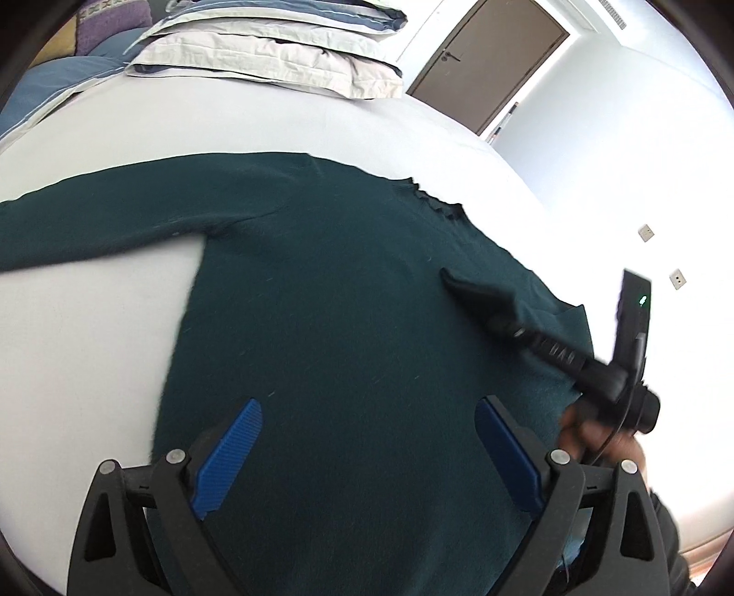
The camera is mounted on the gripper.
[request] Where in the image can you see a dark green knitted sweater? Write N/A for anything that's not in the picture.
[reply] <330, 321>
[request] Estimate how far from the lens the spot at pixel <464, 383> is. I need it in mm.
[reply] 245 mm
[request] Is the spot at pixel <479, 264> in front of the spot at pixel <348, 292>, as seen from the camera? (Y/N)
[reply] N
